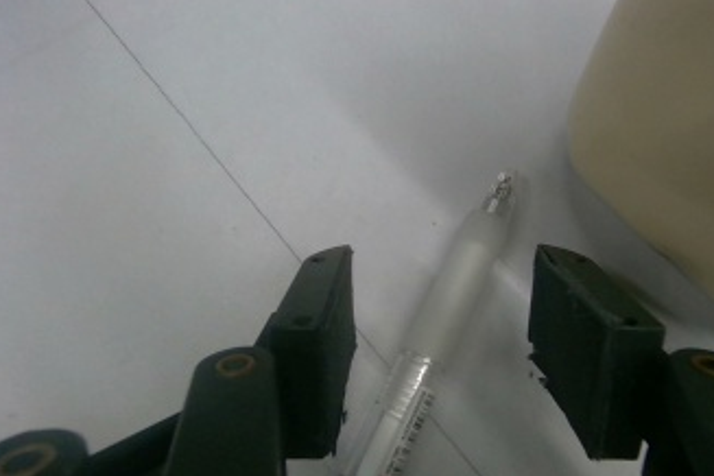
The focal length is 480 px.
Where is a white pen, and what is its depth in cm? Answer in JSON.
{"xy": [442, 317], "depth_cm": 11.8}
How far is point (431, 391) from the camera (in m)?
0.112
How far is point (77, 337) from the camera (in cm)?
11.9
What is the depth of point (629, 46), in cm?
8.5
